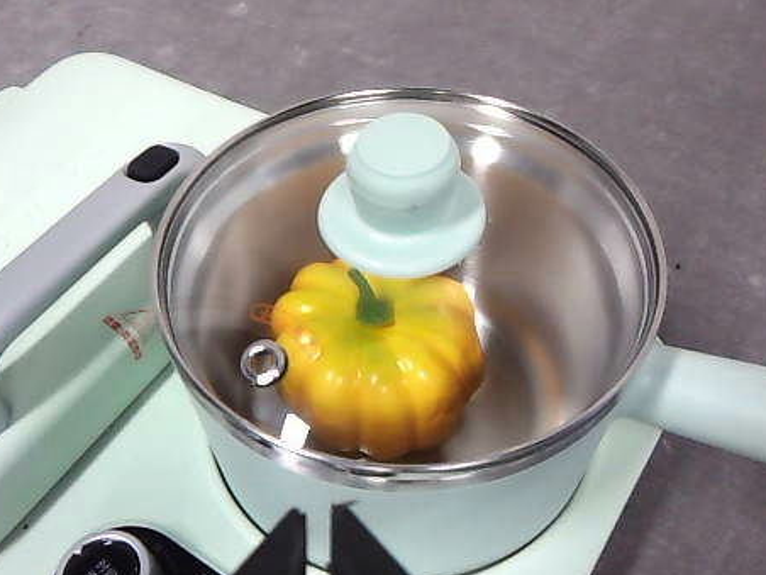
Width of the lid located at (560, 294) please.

152 millimetres

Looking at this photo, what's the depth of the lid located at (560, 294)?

260 millimetres

